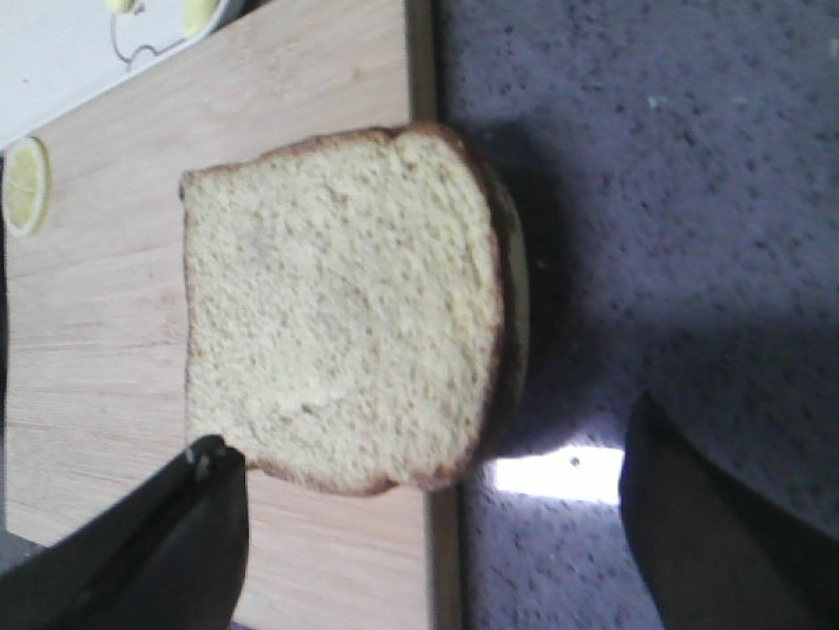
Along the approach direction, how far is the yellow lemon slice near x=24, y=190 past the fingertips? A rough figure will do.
28 cm
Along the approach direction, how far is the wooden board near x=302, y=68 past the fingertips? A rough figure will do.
16 cm
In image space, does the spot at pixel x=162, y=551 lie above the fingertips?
No
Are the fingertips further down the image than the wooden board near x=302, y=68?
Yes
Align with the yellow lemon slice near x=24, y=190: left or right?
Left
